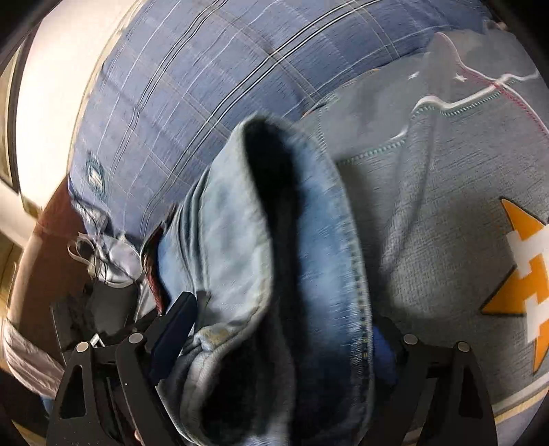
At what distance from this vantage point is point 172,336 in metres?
0.079

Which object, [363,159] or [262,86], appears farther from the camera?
[262,86]

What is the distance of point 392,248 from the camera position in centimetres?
10.9

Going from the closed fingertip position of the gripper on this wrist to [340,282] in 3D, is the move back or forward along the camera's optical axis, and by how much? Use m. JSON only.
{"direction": "back", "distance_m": 0.038}

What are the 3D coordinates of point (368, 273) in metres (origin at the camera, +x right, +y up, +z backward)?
(0.057, -0.023, -0.114)

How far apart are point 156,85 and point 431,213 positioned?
17.42 inches

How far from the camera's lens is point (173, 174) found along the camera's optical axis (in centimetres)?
39.8

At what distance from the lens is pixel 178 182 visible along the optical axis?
0.409 metres

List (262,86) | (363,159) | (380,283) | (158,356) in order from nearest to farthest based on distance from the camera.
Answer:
(158,356), (380,283), (363,159), (262,86)

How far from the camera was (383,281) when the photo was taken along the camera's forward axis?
106 millimetres

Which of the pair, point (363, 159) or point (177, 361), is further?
point (363, 159)

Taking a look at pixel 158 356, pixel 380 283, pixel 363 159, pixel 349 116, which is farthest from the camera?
pixel 349 116

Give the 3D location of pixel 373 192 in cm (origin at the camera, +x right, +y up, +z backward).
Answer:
(7.1, 3.0, -13.3)

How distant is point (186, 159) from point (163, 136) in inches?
2.79

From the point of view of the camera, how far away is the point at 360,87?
200 mm

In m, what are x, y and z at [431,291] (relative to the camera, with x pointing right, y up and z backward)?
(0.083, -0.029, -0.083)

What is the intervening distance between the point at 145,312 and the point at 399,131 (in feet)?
1.699

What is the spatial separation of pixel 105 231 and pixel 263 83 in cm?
64.2

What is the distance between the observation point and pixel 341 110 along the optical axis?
0.205 meters

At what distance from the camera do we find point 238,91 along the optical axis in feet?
0.895

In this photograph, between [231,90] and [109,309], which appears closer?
[231,90]

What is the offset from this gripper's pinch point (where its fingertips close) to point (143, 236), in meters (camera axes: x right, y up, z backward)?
(-0.382, 0.034, -0.419)

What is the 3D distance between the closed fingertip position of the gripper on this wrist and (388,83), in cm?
24.8

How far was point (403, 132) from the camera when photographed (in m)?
0.129

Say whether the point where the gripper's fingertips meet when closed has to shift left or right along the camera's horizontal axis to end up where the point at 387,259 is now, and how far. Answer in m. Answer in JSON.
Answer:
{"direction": "right", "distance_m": 0.066}

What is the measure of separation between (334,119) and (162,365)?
26.0cm

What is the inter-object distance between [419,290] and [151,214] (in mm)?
566
